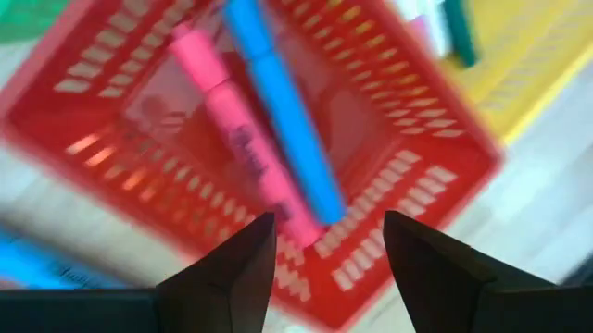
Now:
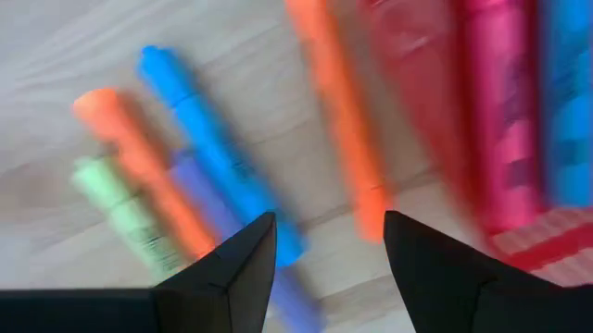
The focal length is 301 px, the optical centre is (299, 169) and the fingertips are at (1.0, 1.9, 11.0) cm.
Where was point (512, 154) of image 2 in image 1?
[275, 196]
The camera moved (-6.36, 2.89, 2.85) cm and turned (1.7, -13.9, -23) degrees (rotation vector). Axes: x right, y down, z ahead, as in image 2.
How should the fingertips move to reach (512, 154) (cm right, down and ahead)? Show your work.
Same point in image 1: (275, 196)
Lens distortion: small
Corrected for the turn = (275, 196) rotated by (-1.7, 13.9, 23) degrees = (336, 208)
Disparity in x = 336 - 512 = -176 px
Pixels from centre = 336 - 299 = 37 px
Depth = (focal length · move right - pixels from centre · move ahead) / disparity = (301 · (-6.36) - 37 · 2.85) / (-176) = (-1914.36 - 105.45) / (-176) = -2019.81 / (-176) = 11.5 cm
Right of the camera ≈ 8.3 cm
Down from the camera ≈ -0.6 cm
Offset = (right, down, depth) - fingertips = (8.3, -0.6, 11.5) - (1.0, 1.9, 11.0) = (7.3, -2.5, 0.5) cm
Between the fingers? no
